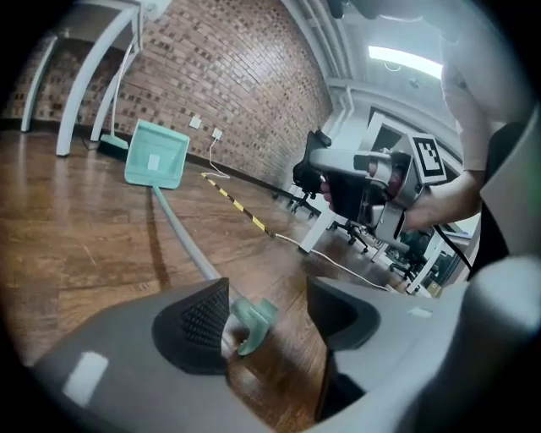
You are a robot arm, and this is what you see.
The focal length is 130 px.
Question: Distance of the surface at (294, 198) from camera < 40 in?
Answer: no

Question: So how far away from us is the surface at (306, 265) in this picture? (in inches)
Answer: Close to 17.5 in.

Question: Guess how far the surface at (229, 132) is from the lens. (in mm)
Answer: I'd say 1212 mm.

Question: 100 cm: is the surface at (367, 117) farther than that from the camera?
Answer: yes

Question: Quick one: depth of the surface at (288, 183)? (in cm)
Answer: Maybe 268.7 cm.

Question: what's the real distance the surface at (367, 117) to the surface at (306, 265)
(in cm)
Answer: My estimate is 316.8 cm.

